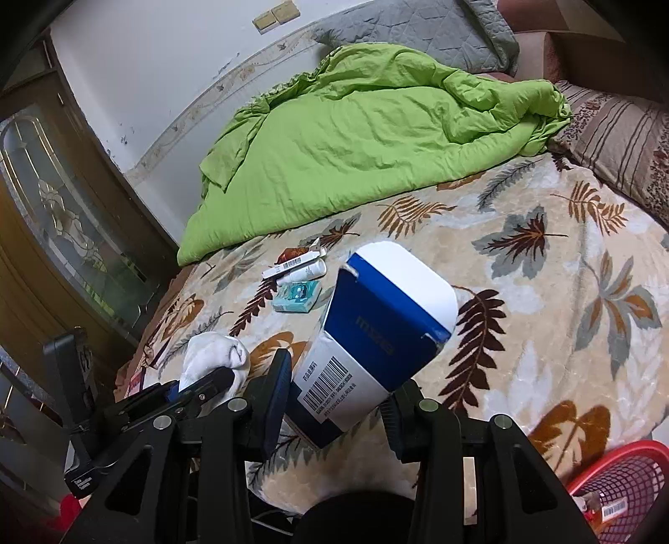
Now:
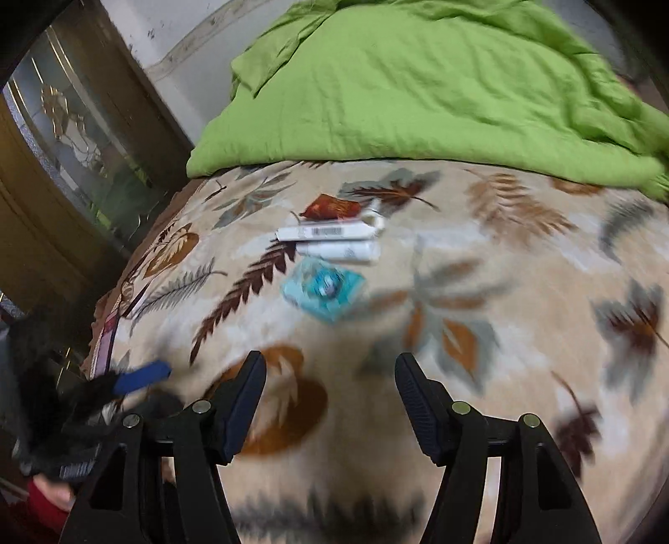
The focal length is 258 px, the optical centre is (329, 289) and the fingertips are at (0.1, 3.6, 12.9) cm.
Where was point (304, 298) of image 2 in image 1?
[287, 302]
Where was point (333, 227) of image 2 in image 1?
[295, 259]
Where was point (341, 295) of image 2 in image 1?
[308, 294]
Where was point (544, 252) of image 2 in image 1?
[428, 229]
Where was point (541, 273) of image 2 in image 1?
[428, 241]
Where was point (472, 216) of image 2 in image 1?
[381, 230]
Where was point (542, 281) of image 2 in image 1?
[430, 244]
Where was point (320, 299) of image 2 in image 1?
[296, 300]
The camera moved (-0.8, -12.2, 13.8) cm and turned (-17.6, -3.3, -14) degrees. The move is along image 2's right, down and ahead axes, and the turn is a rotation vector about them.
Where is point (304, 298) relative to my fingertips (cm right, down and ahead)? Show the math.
Same point in image 1: (287, 302)
Lens distortion: small
With the camera's turn undone = (287, 302) rotated by (17.6, 3.3, 14) degrees = (309, 213)
Disparity in y = 213 - 298 = -85 px
Pixels from centre = 213 - 289 = -76 px
Depth = (focal length * move down - pixels from centre * move ahead) / disparity = (258 * (-12.2) - (-76) * 13.8) / (-85) = (-3147.6 - (-1048.8)) / (-85) = -2098.8 / (-85) = 24.7 cm
Right of the camera = (x - centre x) * depth / focal length = (304 - 329) * 24.7 / 258 = -2.4 cm
Down from the camera = (y - centre y) * depth / focal length = (298 - 289) * 24.7 / 258 = 0.9 cm
From the fingertips = (right, down, depth) - fingertips = (-2.4, 0.9, 24.7) - (0.1, 3.6, 12.9) = (-2.5, -2.7, 11.8) cm
Between the fingers? no
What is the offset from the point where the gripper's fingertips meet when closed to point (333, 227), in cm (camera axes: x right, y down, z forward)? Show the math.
Same point in image 1: (295, 259)
Lens distortion: small
With the camera's turn undone = (295, 259) rotated by (17.6, 3.3, 14) degrees = (327, 168)
Disparity in y = 168 - 227 = -59 px
Pixels from centre = 168 - 289 = -121 px
Depth = (focal length * move down - pixels from centre * move ahead) / disparity = (258 * (-12.2) - (-121) * 13.8) / (-59) = (-3147.6 - (-1669.8)) / (-59) = -1477.8 / (-59) = 25.0 cm
Right of the camera = (x - centre x) * depth / focal length = (333 - 329) * 25.0 / 258 = 0.4 cm
Down from the camera = (y - centre y) * depth / focal length = (227 - 289) * 25.0 / 258 = -6.0 cm
From the fingertips = (right, down, depth) - fingertips = (0.4, -6.0, 25.0) - (0.1, 3.6, 12.9) = (0.3, -9.6, 12.1) cm
Between the fingers? no
